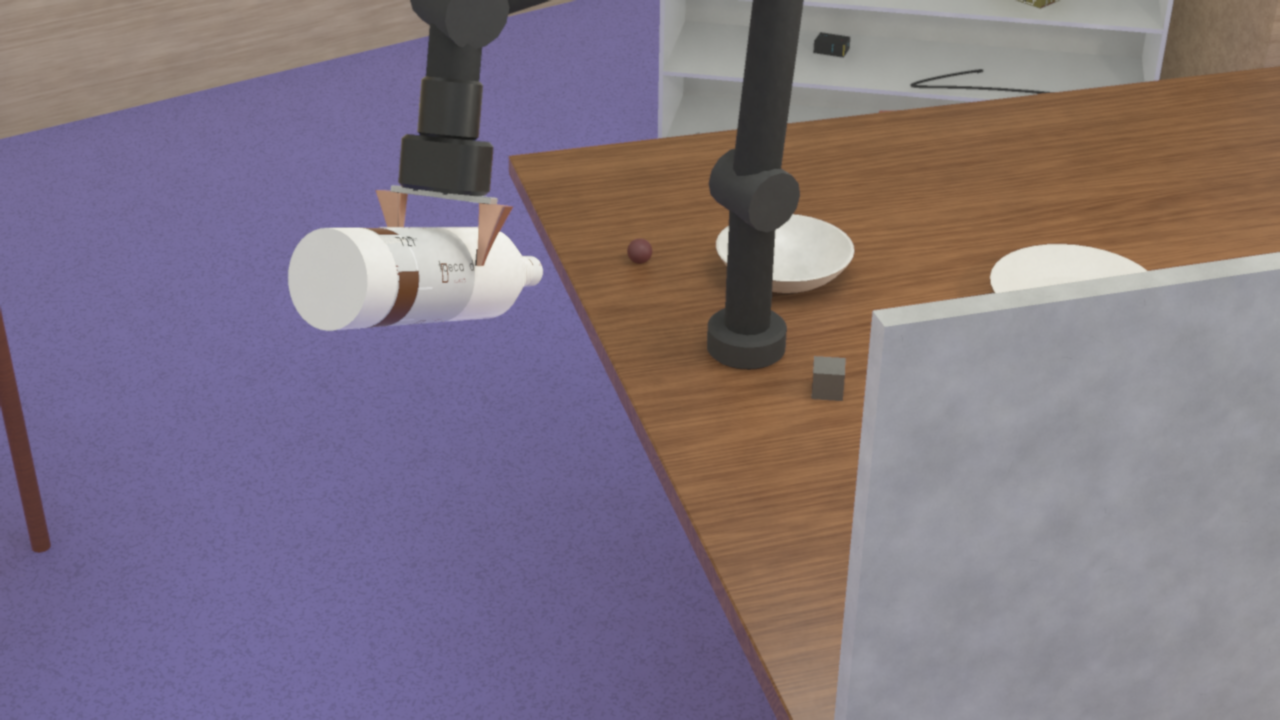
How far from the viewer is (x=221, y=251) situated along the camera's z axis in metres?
3.414

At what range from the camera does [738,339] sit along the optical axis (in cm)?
191.9

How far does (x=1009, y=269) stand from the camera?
2087 millimetres

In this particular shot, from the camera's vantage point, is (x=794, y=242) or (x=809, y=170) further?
(x=809, y=170)

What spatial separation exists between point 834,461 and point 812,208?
1.758 ft

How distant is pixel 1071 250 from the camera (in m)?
2.119

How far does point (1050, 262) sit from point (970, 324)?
3.272 feet

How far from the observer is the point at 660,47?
332.0 centimetres

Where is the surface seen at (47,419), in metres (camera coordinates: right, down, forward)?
(-0.968, 0.097, 2.941)

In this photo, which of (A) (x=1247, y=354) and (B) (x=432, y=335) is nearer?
(A) (x=1247, y=354)

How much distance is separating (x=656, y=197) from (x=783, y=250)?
0.209 meters

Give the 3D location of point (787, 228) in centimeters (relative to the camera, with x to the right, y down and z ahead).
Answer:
(17.6, -15.7, 214.6)

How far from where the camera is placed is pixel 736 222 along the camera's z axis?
1.861 metres

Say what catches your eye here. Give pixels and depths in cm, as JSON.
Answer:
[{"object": "cube", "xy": [828, 378], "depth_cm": 187.1}]

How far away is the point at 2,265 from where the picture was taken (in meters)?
3.360

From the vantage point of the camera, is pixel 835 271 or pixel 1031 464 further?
pixel 835 271

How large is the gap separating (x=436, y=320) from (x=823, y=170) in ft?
2.718

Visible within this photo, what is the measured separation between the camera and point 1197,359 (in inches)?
48.31
